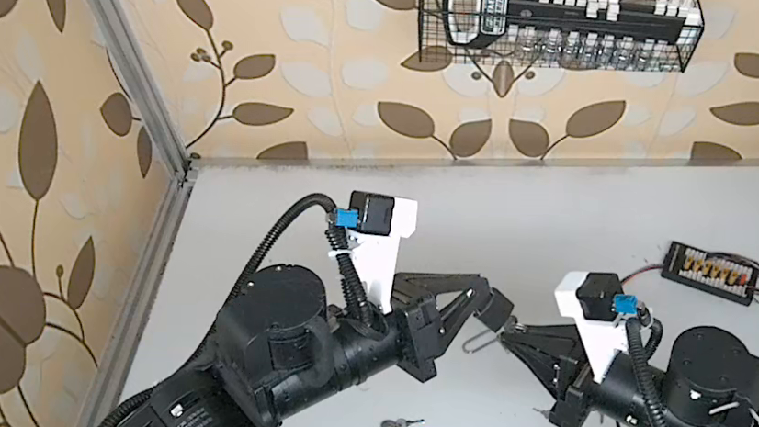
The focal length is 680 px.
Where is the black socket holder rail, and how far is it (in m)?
(481, 9), 0.860 m
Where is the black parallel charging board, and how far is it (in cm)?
(725, 275), 105.5 cm
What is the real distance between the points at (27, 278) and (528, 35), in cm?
72.0
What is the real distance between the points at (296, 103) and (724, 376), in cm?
88.9
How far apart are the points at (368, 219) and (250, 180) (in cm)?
78.3
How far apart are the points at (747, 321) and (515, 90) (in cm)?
52.5
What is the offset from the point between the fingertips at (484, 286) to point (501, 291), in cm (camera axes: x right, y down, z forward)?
1.5, 0.5, 1.0
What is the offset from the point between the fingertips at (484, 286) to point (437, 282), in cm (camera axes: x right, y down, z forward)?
-4.0, -0.7, -3.5
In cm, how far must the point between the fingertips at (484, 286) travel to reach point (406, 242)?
9.7
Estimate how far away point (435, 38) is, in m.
0.929
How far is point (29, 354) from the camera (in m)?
0.860
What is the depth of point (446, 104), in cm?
116.7
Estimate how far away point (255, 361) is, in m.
0.437
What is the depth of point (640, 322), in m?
0.541
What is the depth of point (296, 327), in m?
0.432
